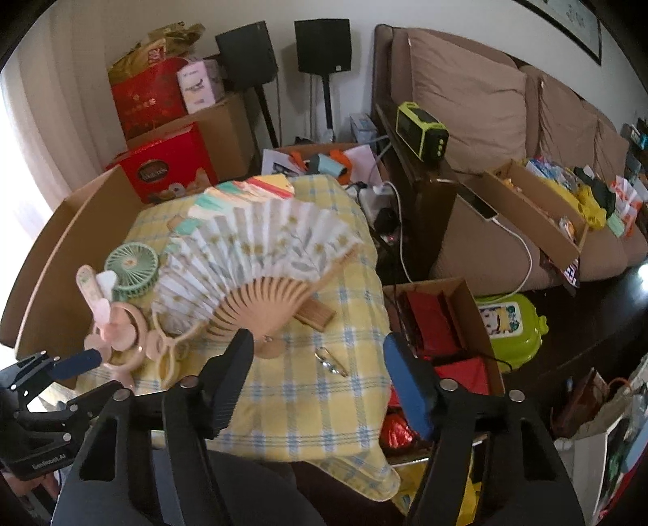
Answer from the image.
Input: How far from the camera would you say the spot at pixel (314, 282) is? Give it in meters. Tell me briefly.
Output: Approximately 0.248 meters.
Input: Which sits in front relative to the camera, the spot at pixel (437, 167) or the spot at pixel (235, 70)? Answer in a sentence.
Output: The spot at pixel (437, 167) sits closer.
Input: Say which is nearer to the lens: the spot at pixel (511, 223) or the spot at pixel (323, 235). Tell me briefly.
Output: Going with the spot at pixel (323, 235).
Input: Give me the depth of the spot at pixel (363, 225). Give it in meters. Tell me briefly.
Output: Maybe 0.344 meters.
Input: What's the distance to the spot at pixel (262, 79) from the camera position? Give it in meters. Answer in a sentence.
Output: The depth is 0.601 meters.
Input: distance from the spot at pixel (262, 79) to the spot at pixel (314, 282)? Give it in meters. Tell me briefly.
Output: Close to 0.722 meters.
